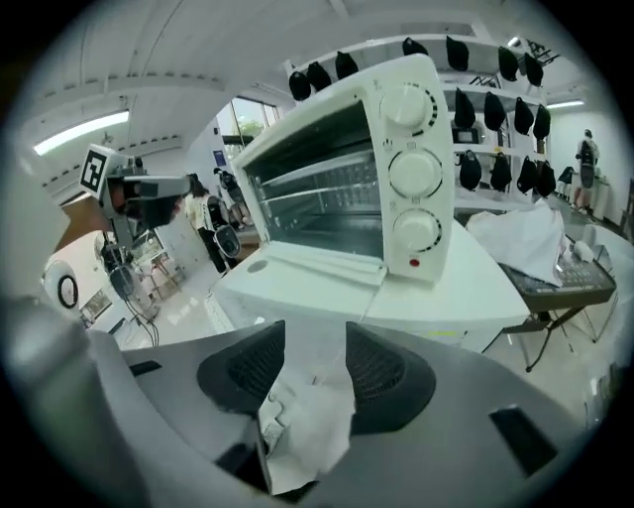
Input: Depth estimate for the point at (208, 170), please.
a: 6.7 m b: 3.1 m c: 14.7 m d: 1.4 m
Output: b: 3.1 m
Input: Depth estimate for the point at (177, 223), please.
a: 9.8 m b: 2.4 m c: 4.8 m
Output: b: 2.4 m
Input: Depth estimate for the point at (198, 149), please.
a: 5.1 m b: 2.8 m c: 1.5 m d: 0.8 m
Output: b: 2.8 m
